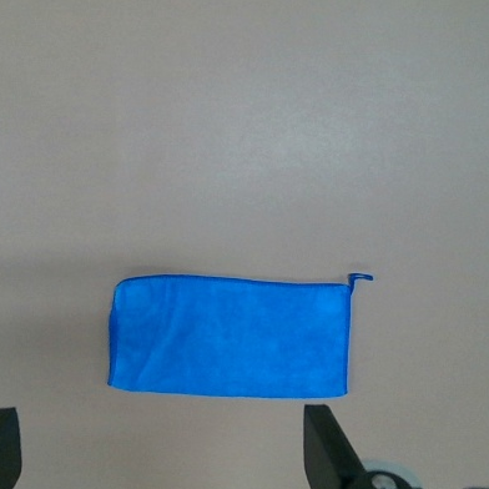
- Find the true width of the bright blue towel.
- 150 mm
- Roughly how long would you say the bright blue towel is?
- 298 mm
